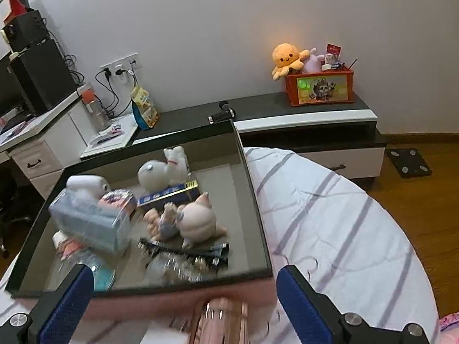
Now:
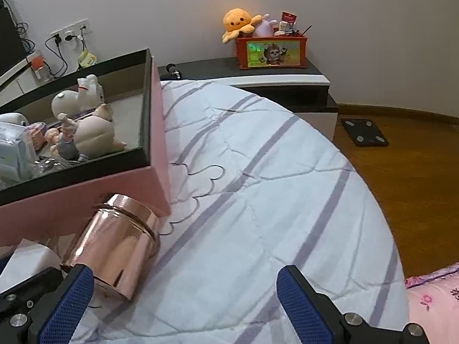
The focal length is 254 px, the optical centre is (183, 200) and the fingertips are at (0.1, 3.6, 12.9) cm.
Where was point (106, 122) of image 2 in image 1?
[209, 211]
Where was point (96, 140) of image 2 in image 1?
[202, 231]
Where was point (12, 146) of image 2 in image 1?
[109, 226]
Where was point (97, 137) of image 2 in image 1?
[203, 227]
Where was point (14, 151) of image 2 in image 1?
[112, 231]
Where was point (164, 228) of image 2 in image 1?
[272, 317]
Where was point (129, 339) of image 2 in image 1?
out of view
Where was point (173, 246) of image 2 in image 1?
[281, 333]
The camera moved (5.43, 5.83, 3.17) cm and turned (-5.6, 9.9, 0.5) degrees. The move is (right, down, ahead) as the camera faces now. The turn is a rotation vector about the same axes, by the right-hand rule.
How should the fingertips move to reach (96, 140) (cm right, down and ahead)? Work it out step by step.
Same point in image 1: (202, 231)
Lens distortion: small
Without the rotation = (202, 231) rotated by (5.6, -9.9, -0.5) degrees = (158, 206)
Disparity in y = 206 − 140 = 66 px
Pixels from centre = 206 − 200 = 6 px
Depth = (focal length × move down − pixels from centre × move ahead) / disparity = (254 × 5.83 − 6 × 3.17) / 66 = (1480.82 − 19.02) / 66 = 1461.8 / 66 = 22.1 cm
Right of the camera ≈ -8.0 cm
Down from the camera ≈ -5.5 cm
Offset = (right, down, depth) − fingertips = (-8.0, -5.5, 22.1) − (0.1, 3.6, 12.9) = (-8.1, -9.1, 9.2) cm
Between the fingers? no
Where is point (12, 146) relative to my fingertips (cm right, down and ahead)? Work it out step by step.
Same point in image 1: (109, 226)
Lens distortion: too large to triangulate
Depth by eye ≈ 20.7 cm
Right of the camera ≈ -17.0 cm
Down from the camera ≈ -5.4 cm
Offset = (right, down, depth) − fingertips = (-17.0, -5.4, 20.7) − (0.1, 3.6, 12.9) = (-17.1, -9.0, 7.8) cm
Between the fingers? no
